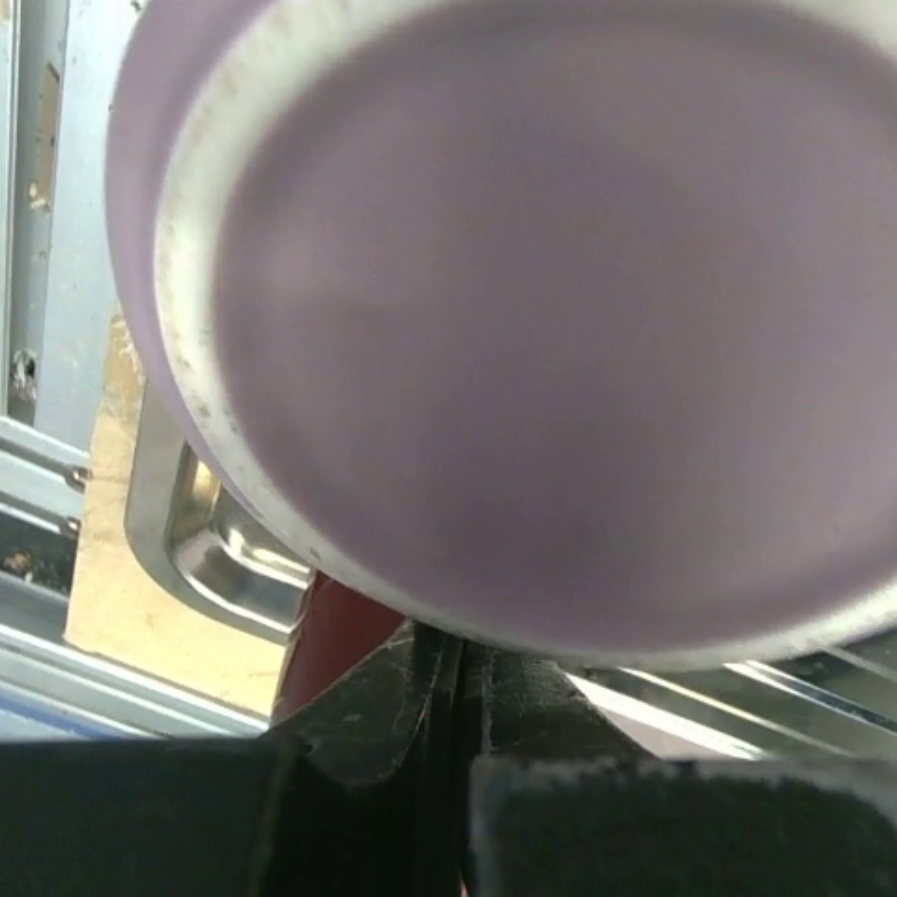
- side shift to align with the lavender ceramic mug: right 2.0 centimetres
